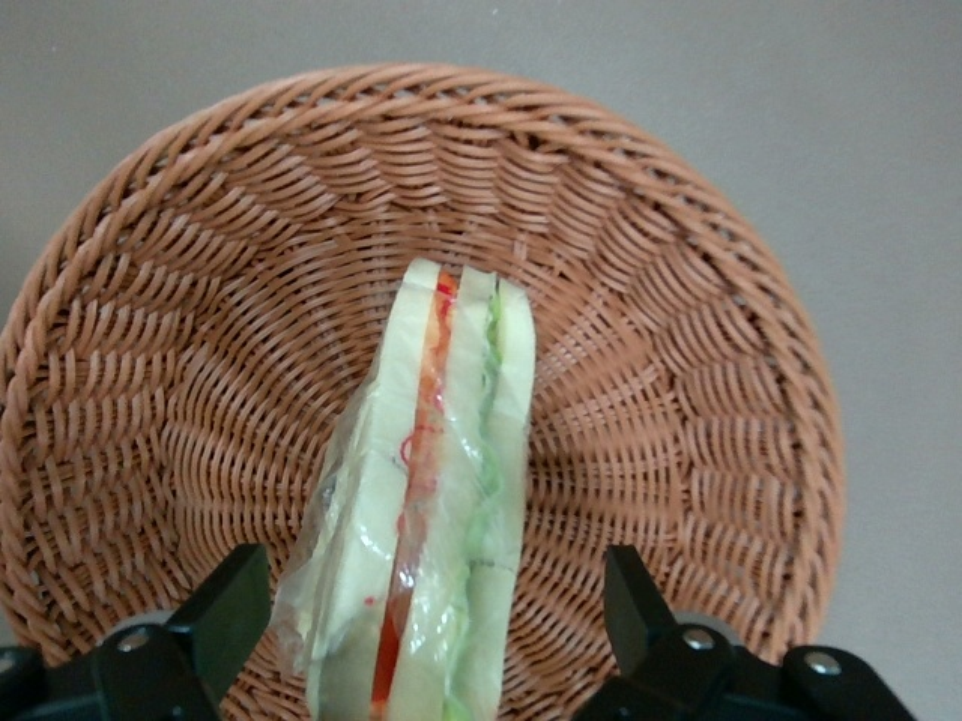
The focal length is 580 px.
Q1. Looking across the image horizontally, which side of the gripper fingers is the basket seen at <196, 323> on?
A1. Left.

Q2. What horizontal direction, left or right, takes the sandwich to the basket seen at <196, 323> in this picture?
A2. Left.

Q3. The sandwich stays put while the basket seen at <196, 323> is moved to it. Is that move closer to the camera or farther from the camera?
A3. Closer.

